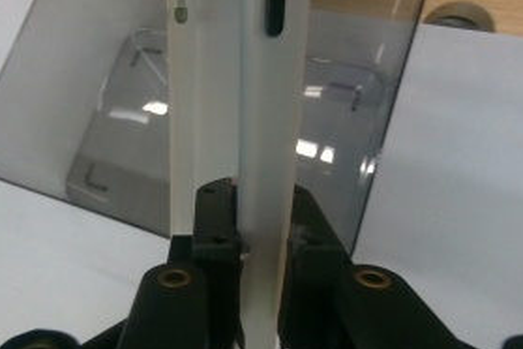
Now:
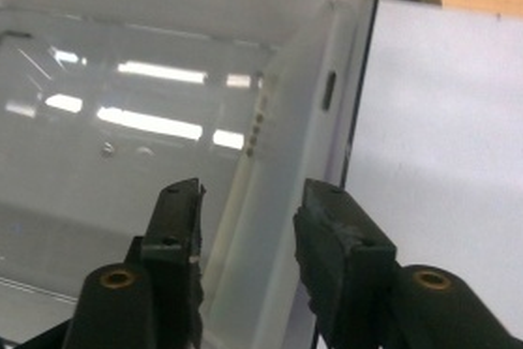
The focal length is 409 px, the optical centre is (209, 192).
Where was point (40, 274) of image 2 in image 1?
[160, 224]
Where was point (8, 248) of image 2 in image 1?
[139, 204]
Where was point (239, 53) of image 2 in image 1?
[318, 68]
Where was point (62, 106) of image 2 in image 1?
hidden
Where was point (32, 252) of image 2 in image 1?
[156, 208]
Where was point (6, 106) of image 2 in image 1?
[142, 102]
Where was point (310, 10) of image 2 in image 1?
[377, 36]
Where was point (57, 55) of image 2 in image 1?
hidden
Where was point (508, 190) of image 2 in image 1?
out of view
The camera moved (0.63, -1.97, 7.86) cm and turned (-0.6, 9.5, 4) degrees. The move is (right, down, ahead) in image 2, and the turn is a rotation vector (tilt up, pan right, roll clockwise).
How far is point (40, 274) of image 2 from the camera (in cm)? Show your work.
In image 1: (160, 224)
Lens distortion: small
Corrected for the turn = (160, 224) rotated by (0.6, -9.5, -4) degrees = (92, 227)
Parallax in x = 92 - 40 = 52 px
Pixels from centre = 92 - 209 = -117 px
Depth = (focal length * move right - pixels from centre * move ahead) / parallax = (409 * 0.63 - (-117) * 7.86) / 52 = (257.67 - (-919.62)) / 52 = 1177.29 / 52 = 22.6 cm
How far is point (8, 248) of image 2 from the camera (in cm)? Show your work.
In image 1: (139, 204)
Lens distortion: small
Corrected for the turn = (139, 204) rotated by (0.6, -9.5, -4) degrees = (67, 208)
Parallax in x = 67 - 8 = 59 px
Pixels from centre = 67 - 209 = -142 px
Depth = (focal length * move right - pixels from centre * move ahead) / parallax = (409 * 0.63 - (-142) * 7.86) / 59 = (257.67 - (-1116.12)) / 59 = 1373.79 / 59 = 23.3 cm
